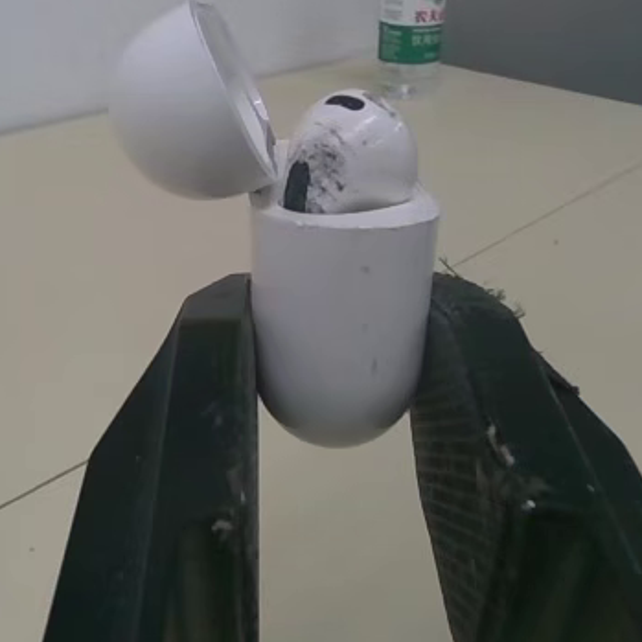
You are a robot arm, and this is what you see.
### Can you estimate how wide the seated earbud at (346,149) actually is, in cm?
1.4 cm wide.

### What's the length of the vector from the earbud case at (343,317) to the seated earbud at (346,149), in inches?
Roughly 0.7 in in a straight line.

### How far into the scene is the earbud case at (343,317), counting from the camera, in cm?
Around 7.5 cm.

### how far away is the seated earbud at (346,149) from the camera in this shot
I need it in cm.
Close to 7.5 cm.

